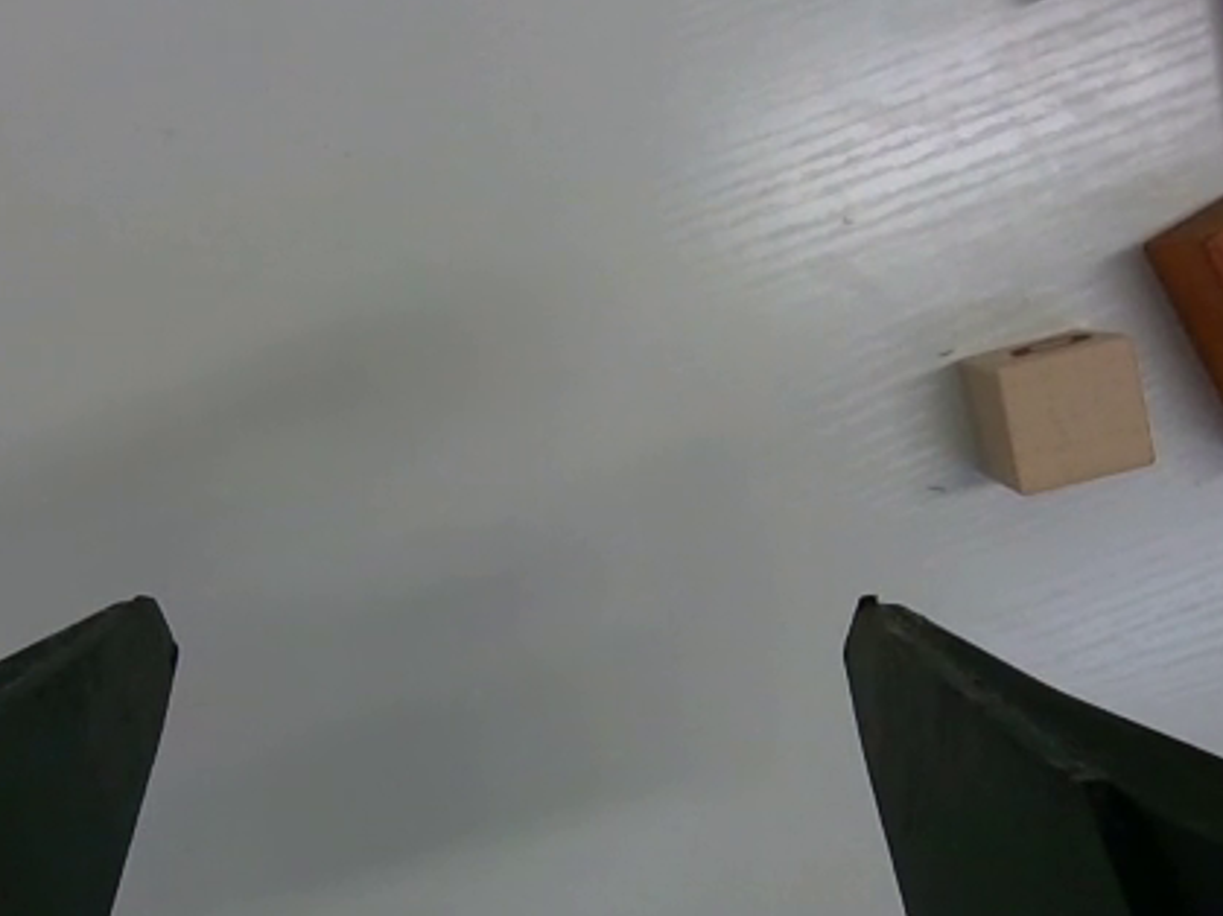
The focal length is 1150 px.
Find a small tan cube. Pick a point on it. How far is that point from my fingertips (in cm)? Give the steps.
Where the fingertips would meet: pixel (501, 628), depth ≈ 14.9 cm
Small tan cube: pixel (1058, 404), depth ≈ 24.7 cm
Forward = object depth − fingertip depth = 24.7 − 14.9 = 9.8 cm
Right of the fingertips ≈ 11.6 cm
Down from the fingertips ≈ -3.6 cm
Total distance = √(forward² + right² + down²) = √(9.8² + 11.6² + (-3.6)²) = 15.6 cm
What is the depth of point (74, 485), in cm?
29.5
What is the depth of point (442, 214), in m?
0.28
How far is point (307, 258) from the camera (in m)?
0.28
